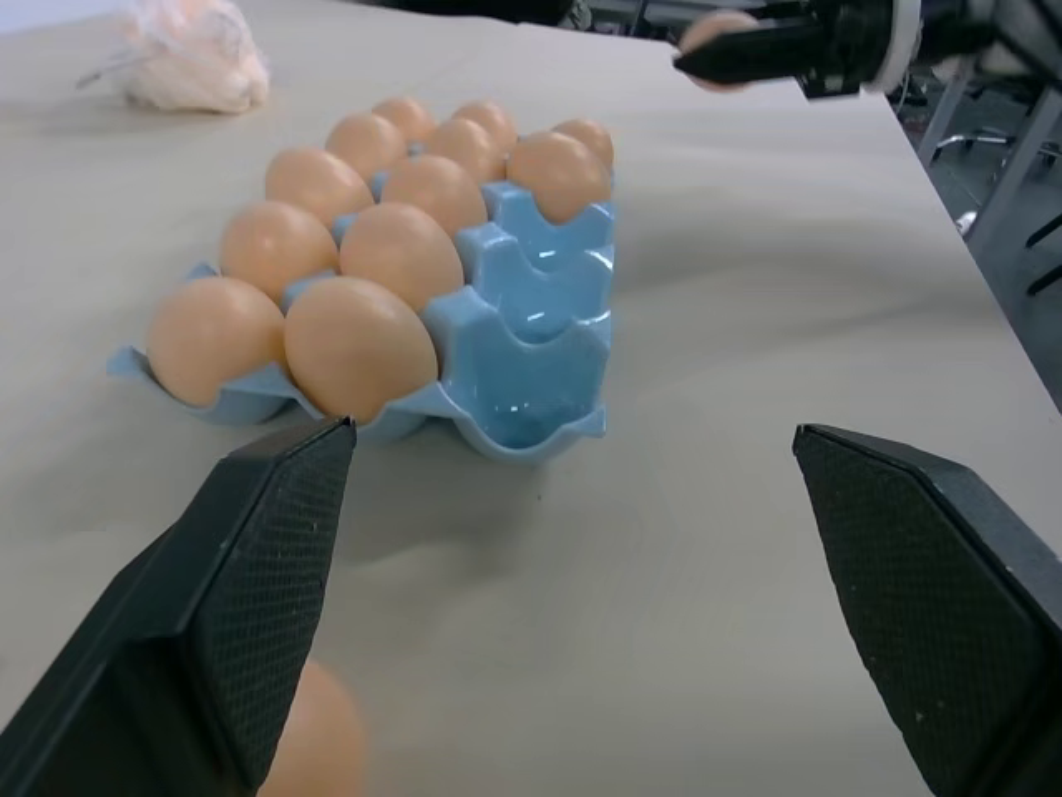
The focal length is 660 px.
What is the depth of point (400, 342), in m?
0.18
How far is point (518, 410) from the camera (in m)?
0.20
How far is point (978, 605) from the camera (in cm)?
6.3
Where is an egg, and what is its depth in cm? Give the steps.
Location: (216, 331)
Edges: (152, 368), (274, 304)
Span in pixels = √((274 - 152)² + (368 - 304)²) = 138 px
Physical span ≈ 3.8 cm
Depth = focal length × physical span / span in pixels = 660 × 3.8 / 138 = 18.2 cm
